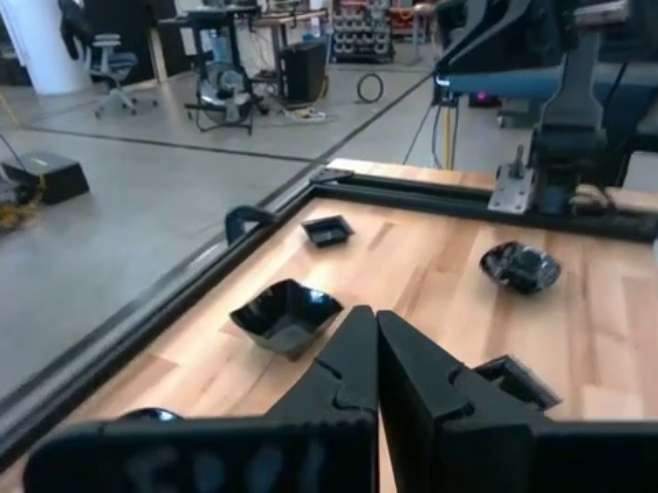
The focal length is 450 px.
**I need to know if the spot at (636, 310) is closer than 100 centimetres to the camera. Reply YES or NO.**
YES

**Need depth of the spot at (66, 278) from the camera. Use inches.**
86.9 inches

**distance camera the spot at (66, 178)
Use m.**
3.009 metres

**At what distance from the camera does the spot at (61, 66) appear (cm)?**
512.3 centimetres

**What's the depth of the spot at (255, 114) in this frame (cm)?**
453.4 centimetres

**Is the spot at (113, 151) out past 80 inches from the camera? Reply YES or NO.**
YES

